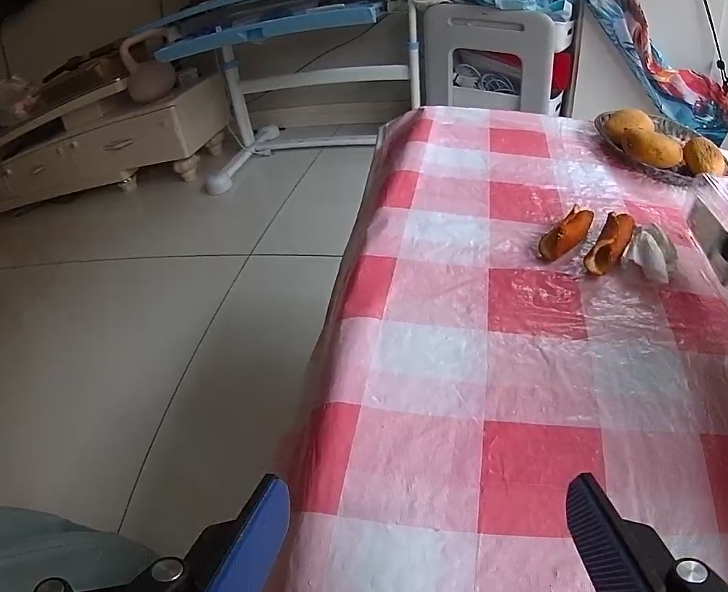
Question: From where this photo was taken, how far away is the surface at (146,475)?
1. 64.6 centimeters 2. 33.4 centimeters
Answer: 1.

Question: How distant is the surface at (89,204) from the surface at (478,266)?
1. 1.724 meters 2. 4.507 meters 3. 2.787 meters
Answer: 1.

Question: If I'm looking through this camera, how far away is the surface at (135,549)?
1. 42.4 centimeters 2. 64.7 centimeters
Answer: 1.

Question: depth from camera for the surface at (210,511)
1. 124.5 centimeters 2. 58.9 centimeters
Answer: 2.

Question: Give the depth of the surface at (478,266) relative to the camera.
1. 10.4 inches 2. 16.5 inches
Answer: 1.

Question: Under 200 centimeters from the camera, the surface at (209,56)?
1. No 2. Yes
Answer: 2.

